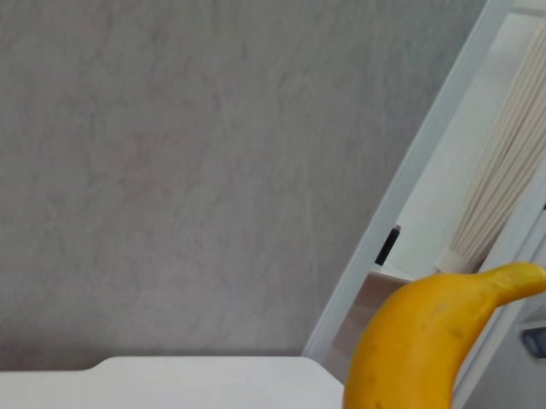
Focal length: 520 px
Is point 151,233 further back in the scene than point 34,393?
=> yes
From this vantage point, how far off is point 57,182? Use cm. Round it.
=> 45 cm
Work out how far point 464,135 is from the camera's viewpoint. Use cm. Round it.
=> 164 cm
From this vantage point, how far off is point 60,135? Use cm. Round it.
=> 44 cm
